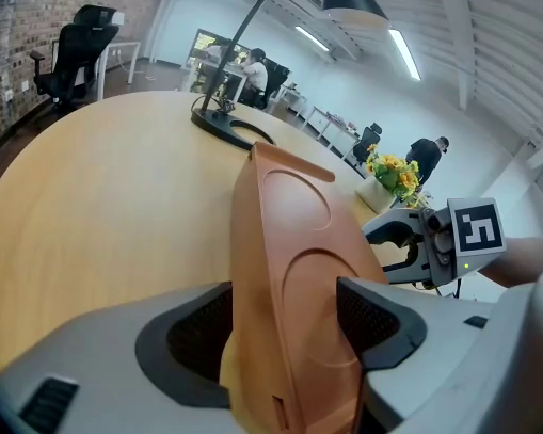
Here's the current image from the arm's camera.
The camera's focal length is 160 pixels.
Query: I'd like to know which is nearer the camera: the point at (217, 269) or the point at (274, 258).
Result: the point at (274, 258)
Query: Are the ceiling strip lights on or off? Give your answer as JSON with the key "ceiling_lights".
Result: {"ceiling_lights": "on"}
Query: Distance of the point at (393, 275) from the lens?
Result: approximately 14.9 cm
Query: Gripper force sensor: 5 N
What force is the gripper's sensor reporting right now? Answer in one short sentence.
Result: The gripper's force sensor reads 5 N.
Query: What distance separates the point at (332, 253) from the camera?
Result: approximately 13.3 cm
Query: Distance of the box at (290, 238) from the lens?
Result: approximately 12.6 cm
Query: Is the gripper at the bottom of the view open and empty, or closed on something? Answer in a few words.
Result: Closed on a brown object
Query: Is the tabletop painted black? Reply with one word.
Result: No
